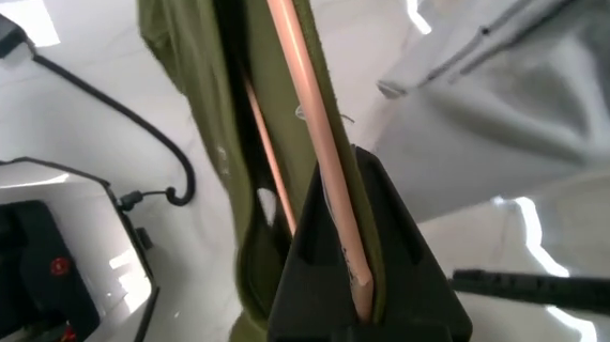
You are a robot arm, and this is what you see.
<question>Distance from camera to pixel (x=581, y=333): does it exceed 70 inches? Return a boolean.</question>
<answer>false</answer>
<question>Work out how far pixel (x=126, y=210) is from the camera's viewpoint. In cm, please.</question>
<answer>Around 74.3 centimeters.</answer>
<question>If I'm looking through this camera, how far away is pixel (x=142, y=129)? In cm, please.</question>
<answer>Approximately 97.8 centimeters.</answer>
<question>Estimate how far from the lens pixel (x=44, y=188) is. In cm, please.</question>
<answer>Its depth is about 67.1 centimeters.</answer>
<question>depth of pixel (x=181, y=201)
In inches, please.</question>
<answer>I'd estimate 37.8 inches.</answer>
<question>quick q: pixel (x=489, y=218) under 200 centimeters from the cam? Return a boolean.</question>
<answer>true</answer>
